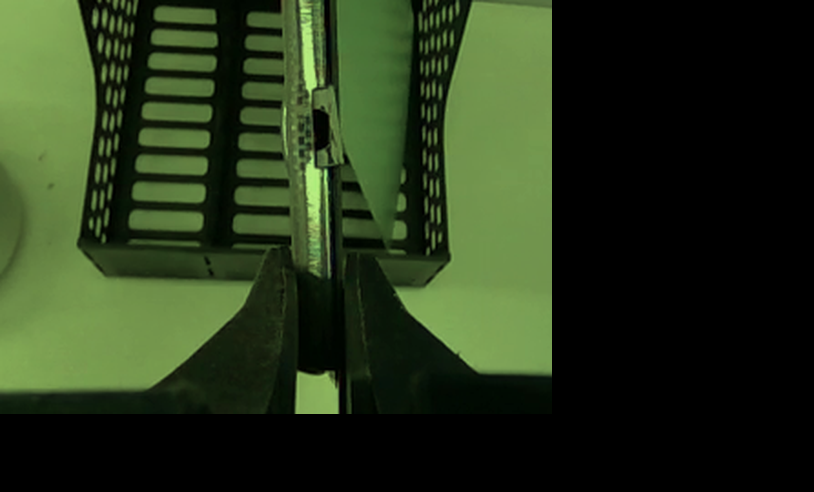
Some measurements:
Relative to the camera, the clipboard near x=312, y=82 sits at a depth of 5 inches.
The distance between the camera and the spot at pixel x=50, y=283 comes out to 22 inches.
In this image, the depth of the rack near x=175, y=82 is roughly 24 inches.
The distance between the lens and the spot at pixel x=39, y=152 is 23 inches.
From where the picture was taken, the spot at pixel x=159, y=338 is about 22 inches away.
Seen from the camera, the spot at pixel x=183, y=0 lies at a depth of 25 inches.
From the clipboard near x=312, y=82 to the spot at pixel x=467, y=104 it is 21 inches.
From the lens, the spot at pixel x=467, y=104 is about 24 inches away.
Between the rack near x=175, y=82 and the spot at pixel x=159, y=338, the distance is 8 inches.
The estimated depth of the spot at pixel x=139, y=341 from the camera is 22 inches.
